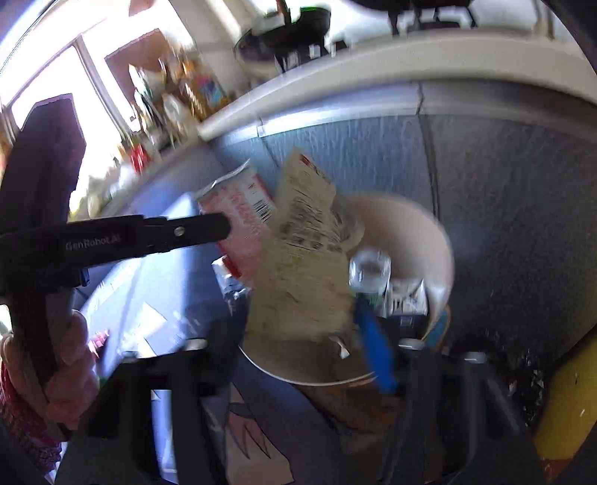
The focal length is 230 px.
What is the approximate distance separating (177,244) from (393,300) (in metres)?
0.20

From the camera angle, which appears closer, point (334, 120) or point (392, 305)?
point (392, 305)

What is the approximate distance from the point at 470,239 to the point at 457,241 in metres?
0.02

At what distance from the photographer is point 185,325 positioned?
16.4 centimetres

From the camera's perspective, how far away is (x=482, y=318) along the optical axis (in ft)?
1.06

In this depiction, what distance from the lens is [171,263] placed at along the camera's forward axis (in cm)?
24.5

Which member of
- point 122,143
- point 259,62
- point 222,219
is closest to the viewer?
point 222,219

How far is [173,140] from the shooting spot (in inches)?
34.60

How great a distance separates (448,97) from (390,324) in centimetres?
22.1

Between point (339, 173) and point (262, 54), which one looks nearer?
point (339, 173)

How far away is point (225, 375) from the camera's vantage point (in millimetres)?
73

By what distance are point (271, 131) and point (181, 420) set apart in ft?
1.57

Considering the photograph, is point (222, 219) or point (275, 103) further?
point (275, 103)

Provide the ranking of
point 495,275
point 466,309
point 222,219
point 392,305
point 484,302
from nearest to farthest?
point 222,219 < point 392,305 < point 495,275 < point 484,302 < point 466,309

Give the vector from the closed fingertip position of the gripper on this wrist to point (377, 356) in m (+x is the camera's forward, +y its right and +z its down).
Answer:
(-0.048, 0.030, 0.008)

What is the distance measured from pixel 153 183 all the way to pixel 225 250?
2.366ft

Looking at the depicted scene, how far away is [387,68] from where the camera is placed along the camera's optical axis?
171 mm

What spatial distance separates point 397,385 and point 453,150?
0.25 m

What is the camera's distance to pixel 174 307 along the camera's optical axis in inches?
7.00

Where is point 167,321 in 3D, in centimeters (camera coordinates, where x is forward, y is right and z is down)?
(16.9, -11.7, 6.7)

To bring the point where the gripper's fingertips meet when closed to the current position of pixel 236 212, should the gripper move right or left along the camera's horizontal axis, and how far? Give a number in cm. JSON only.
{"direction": "left", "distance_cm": 4.4}

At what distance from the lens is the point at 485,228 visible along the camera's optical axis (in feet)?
0.74

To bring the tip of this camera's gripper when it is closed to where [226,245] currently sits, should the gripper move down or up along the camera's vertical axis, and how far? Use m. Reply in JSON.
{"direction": "up", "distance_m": 0.036}

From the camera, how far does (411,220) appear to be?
20.4 centimetres

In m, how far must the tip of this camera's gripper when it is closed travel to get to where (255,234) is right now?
0.06

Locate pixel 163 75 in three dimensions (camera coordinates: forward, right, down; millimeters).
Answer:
(763, -690, -849)

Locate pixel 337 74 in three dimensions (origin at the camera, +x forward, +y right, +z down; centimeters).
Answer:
(21.7, 4.4, -20.2)
